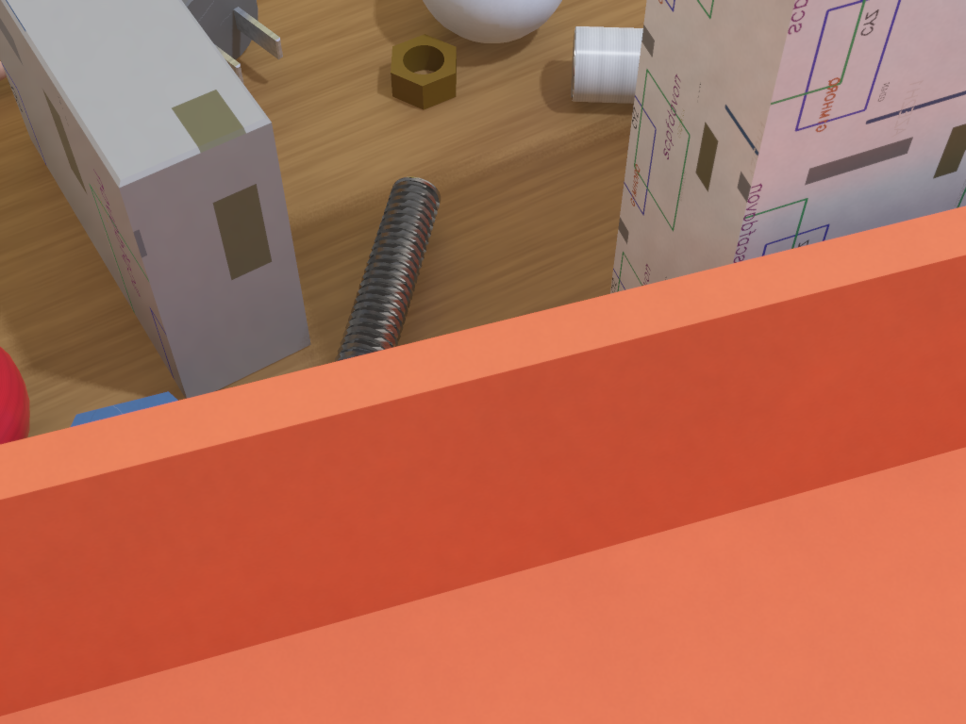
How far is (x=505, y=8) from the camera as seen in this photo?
33.8cm

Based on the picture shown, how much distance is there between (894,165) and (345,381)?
0.322 feet

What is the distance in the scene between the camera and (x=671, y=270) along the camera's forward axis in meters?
0.266

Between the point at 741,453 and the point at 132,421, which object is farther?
the point at 741,453

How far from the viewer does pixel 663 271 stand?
0.885 feet

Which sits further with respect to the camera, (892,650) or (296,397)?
(892,650)

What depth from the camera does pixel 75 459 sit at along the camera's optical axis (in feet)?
0.673

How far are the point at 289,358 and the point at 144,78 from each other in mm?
75

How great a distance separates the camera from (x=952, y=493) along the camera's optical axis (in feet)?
0.931

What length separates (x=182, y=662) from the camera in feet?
0.859

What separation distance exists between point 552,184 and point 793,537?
4.20 inches

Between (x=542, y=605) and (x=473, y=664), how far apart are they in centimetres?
1.8

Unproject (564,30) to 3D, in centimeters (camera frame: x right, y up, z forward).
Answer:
(2.1, 8.7, 36.5)

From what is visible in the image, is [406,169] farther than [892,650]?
Yes

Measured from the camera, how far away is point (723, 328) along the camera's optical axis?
0.223 metres

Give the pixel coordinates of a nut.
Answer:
[423, 59]

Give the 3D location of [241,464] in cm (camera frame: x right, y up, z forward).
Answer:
(-3.7, -1.6, 21.3)

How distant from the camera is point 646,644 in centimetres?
26.5
